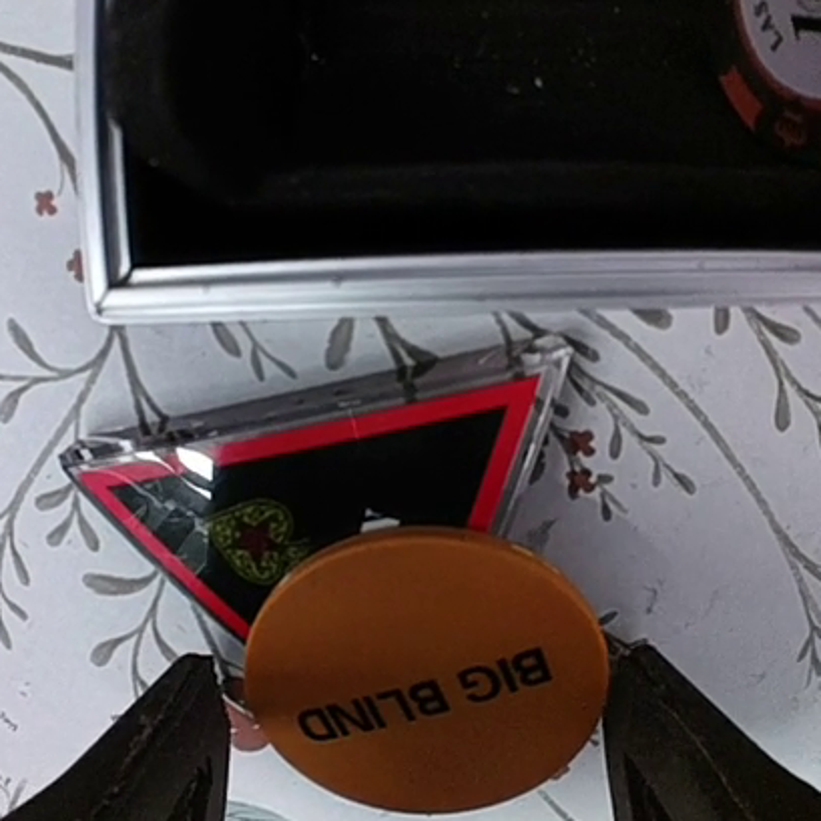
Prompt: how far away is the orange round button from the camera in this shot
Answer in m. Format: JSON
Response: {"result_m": 0.08}

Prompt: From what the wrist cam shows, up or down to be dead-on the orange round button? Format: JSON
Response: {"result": "up"}

